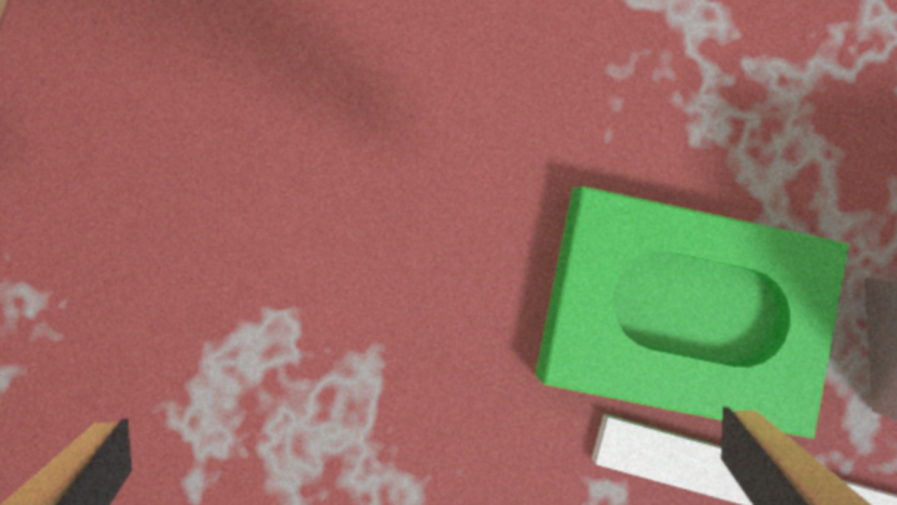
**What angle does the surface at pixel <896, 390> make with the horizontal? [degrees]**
90

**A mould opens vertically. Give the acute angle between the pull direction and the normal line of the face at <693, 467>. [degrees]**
0

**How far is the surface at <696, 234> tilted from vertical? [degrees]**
90

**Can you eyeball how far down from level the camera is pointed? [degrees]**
85

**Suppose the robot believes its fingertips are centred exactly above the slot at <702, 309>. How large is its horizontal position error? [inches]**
2.6

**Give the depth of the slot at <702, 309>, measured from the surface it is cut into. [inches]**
0.3

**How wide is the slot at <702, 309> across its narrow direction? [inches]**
0.9

